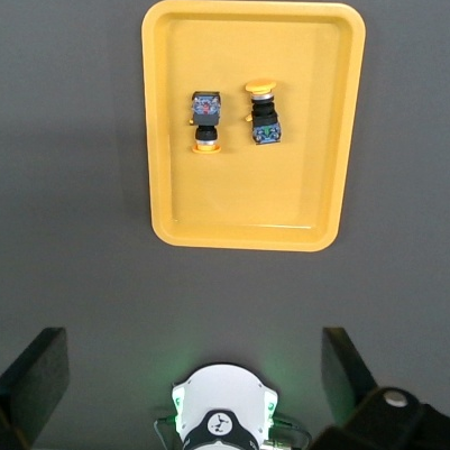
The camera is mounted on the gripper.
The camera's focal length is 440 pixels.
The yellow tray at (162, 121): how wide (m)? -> I'd put it at 0.267 meters.
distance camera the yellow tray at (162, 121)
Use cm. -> It's roughly 58.1 centimeters from the lens.
